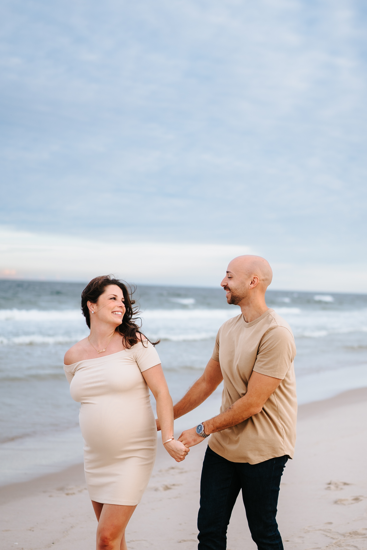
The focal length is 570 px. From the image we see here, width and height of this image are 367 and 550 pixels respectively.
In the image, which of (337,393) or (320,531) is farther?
(337,393)

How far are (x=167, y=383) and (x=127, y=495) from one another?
812cm

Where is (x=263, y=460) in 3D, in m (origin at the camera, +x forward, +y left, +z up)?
(3.01, -0.43, -1.00)

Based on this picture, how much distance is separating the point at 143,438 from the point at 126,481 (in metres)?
0.24

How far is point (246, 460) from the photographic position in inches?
119

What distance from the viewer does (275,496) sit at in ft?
10.0

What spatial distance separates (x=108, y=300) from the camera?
10.8ft

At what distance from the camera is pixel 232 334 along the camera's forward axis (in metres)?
3.24

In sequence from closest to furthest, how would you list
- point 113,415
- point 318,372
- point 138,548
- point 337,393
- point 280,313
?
point 113,415
point 138,548
point 337,393
point 318,372
point 280,313

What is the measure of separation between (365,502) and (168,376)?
23.5ft

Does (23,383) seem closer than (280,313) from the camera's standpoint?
Yes

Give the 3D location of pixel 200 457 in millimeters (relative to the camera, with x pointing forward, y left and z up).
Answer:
(6547, -203, -2137)

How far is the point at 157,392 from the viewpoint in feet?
10.2

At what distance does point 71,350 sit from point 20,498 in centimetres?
267

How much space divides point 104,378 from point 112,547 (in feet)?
2.89

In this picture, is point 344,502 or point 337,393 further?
point 337,393

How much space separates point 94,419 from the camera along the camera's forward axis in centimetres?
305

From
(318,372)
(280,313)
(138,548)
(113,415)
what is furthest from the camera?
(280,313)

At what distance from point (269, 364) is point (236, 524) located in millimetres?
2217

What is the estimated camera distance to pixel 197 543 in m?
4.24

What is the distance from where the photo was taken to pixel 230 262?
3285 mm

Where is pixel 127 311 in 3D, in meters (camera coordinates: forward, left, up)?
(3.33, 0.32, -0.22)

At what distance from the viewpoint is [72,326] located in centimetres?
2344
